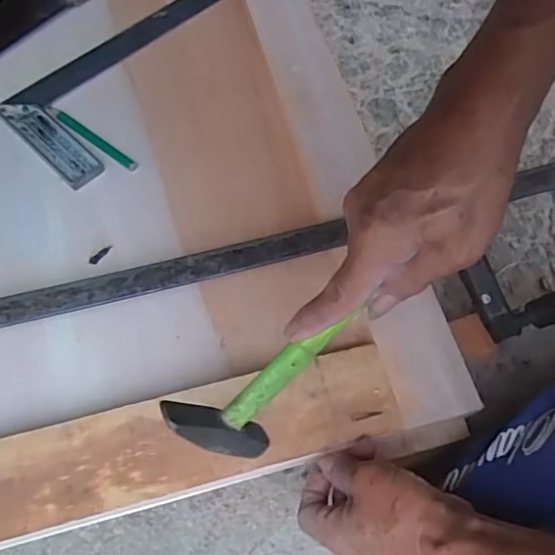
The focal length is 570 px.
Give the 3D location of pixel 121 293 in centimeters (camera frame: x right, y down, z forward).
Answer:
(-14.3, 1.5, 52.1)

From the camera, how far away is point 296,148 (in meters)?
0.629

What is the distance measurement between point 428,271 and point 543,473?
18.2cm

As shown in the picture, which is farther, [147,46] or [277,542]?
[147,46]

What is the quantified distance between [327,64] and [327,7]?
24.4 cm

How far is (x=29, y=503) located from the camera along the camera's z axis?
0.441 meters

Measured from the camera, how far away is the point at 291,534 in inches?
20.50

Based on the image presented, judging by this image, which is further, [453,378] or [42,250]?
[42,250]

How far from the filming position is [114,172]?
0.618m

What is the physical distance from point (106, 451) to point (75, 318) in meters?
0.139

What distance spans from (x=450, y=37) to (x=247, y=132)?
39.2cm

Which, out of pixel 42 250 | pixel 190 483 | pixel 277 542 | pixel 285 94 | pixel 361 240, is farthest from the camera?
pixel 285 94

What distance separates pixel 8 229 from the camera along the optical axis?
0.590m

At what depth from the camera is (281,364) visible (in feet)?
1.127

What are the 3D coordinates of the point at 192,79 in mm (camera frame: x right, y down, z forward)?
(-102, -237, 679)

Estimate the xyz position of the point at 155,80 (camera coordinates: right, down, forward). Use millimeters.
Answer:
(-144, -233, 671)

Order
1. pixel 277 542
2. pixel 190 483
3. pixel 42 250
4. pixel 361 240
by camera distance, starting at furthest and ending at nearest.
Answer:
pixel 42 250, pixel 277 542, pixel 190 483, pixel 361 240

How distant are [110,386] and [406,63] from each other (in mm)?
594

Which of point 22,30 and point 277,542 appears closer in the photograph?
point 277,542

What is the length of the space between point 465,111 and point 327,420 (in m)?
0.283

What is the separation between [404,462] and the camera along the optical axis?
49.3cm

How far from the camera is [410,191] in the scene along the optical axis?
0.285 m

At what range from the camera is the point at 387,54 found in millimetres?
808
